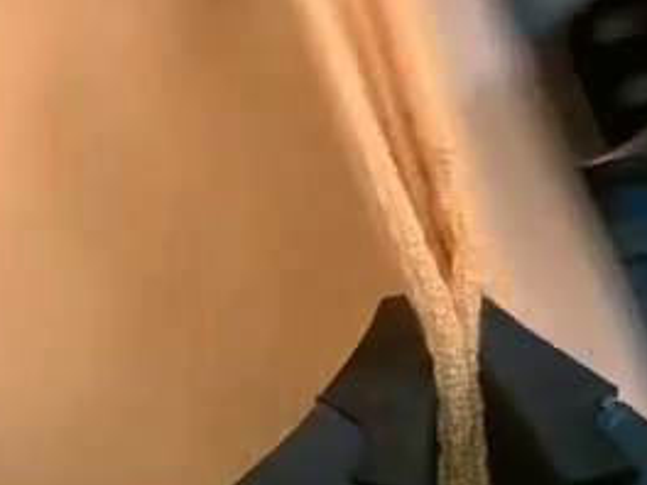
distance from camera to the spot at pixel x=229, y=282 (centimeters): 15
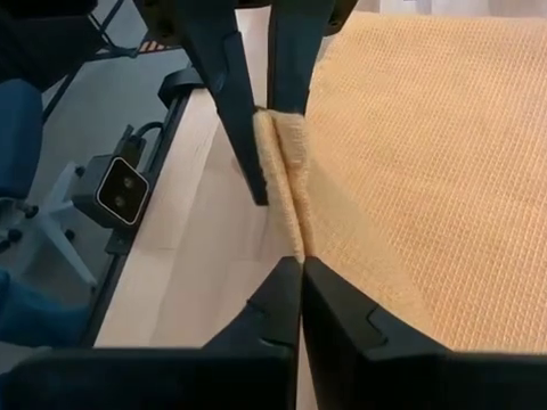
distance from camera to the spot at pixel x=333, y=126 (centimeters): 30
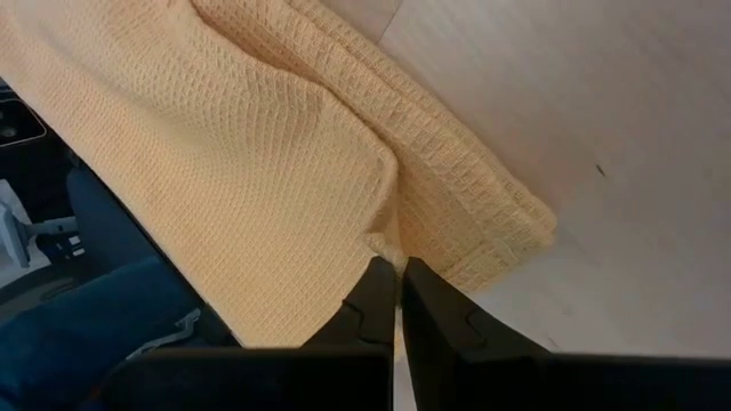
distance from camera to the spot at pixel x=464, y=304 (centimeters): 7
